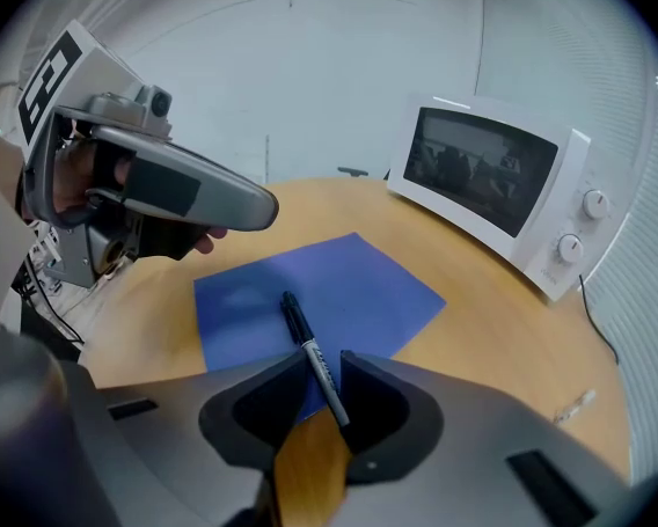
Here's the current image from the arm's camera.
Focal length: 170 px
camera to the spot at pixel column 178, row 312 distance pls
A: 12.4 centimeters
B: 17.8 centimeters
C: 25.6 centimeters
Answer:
A
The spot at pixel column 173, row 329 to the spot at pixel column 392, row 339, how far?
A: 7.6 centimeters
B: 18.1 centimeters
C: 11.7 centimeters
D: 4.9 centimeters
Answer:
B
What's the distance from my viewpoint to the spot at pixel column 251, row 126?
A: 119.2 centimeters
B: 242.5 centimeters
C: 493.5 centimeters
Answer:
A
